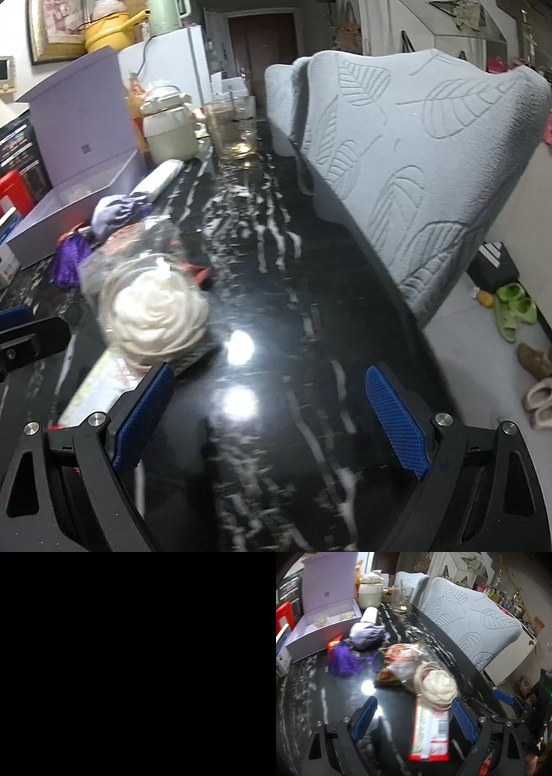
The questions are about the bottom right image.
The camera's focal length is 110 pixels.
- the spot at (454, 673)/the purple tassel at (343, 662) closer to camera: The purple tassel at (343, 662).
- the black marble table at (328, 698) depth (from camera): 13.1 cm.
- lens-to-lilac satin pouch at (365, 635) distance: 19.9 cm.
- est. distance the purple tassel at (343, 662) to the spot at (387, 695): 10.0 cm.
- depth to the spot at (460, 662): 26.3 cm.
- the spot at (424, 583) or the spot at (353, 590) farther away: The spot at (424, 583).
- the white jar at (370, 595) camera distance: 30.1 cm.
